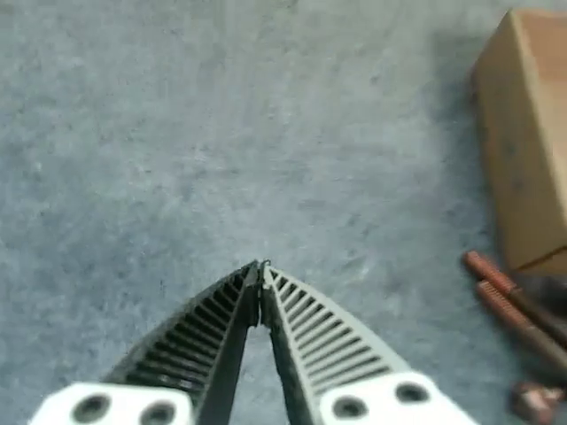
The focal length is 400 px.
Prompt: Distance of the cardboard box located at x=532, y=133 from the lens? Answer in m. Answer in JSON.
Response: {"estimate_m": 0.201}

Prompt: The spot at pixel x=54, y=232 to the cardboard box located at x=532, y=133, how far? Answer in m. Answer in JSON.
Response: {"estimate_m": 0.254}

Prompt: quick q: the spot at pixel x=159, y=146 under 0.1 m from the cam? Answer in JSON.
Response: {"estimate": false}

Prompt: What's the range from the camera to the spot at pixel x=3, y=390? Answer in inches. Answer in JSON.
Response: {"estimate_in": 7.2}

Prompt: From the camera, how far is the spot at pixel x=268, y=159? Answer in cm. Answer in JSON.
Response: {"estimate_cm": 24.1}

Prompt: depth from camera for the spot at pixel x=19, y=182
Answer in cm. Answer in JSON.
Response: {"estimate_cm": 23.0}

